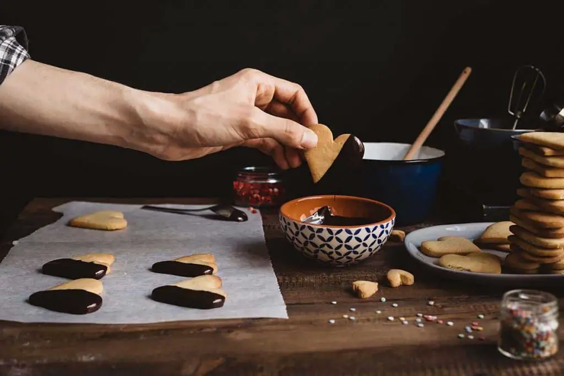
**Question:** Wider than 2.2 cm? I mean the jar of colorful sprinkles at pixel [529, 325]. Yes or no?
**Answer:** yes

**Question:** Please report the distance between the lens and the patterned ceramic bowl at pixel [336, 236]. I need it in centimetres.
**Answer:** It's about 98.8 cm away.

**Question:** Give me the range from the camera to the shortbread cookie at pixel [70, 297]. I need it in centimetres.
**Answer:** The camera is 92.1 cm from the shortbread cookie at pixel [70, 297].

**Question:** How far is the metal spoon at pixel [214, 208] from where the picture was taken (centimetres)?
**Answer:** About 121.1 cm.

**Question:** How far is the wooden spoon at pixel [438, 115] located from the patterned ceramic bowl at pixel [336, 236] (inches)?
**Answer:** 12.7 in or so.

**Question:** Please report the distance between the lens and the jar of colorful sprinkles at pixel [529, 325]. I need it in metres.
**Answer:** 0.834 m, roughly.

